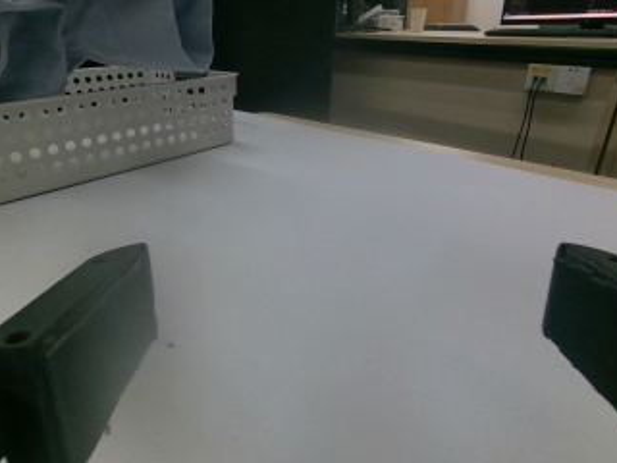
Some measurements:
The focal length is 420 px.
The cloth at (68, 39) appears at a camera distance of 36.6 cm.
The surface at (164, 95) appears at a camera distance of 43.7 cm.
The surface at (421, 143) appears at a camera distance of 60.0 cm.
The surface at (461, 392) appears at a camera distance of 18.3 cm.
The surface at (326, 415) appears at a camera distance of 17.5 cm.
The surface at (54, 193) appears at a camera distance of 38.8 cm.
